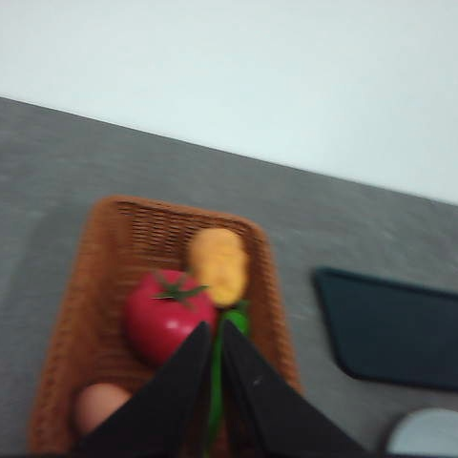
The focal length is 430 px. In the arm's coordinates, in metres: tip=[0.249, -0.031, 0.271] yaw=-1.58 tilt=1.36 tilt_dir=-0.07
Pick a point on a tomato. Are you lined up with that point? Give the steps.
Tomato: pixel (166, 315)
Where the gripper would land, going straight down: below the picture
Error right in the picture ≈ 0.001 m
Error up in the picture ≈ 0.170 m
Picture right, in the arm's axes = (cos(yaw), sin(yaw)) = (cos(-1.58), sin(-1.58)) = (-0.009, -1.000)
Picture up, in the arm's axes = (-sin(yaw), cos(yaw)) = (1.000, -0.009)
Move = error right × picture right + error up × picture up = 0.001 × (-0.009, -1.000) + 0.170 × (1.000, -0.009) = (0.170, -0.003) m
New position = tip + move = (0.249, -0.031) + (0.170, -0.003) = (0.419, -0.034) m
Length of the move = √(0.170² + (-0.003)²) = 0.170 m
Lined up (within 0.02 m)? 0.170 ≥ 0.02, so no
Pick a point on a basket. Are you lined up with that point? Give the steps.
Basket: pixel (110, 285)
Where the gripper would land, going straight down: below the picture
Error right in the picture ≈ -0.054 m
Error up in the picture ≈ 0.252 m
Picture right, in the arm's axes = (cos(yaw), sin(yaw)) = (cos(-1.58), sin(-1.58)) = (-0.009, -1.000)
Picture up, in the arm's axes = (-sin(yaw), cos(yaw)) = (1.000, -0.009)
Move = error right × picture right + error up × picture up = -0.054 × (-0.009, -1.000) + 0.252 × (1.000, -0.009) = (0.252, 0.052) m
New position = tip + move = (0.249, -0.031) + (0.252, 0.052) = (0.501, 0.021) m
Length of the move = √(0.252² + 0.052²) = 0.257 m
Lined up (within 0.02 m)? 0.257 ≥ 0.02, so no
